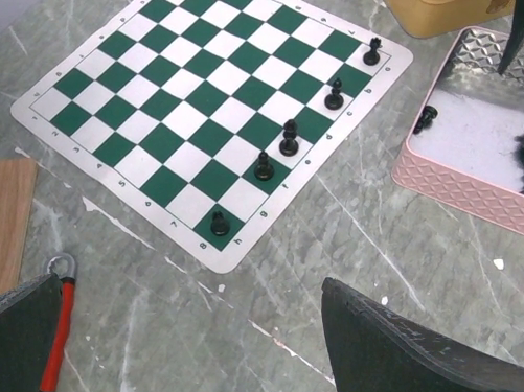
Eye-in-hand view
my fingertips and the board at (174, 96), less than 200 mm apart? -> No.
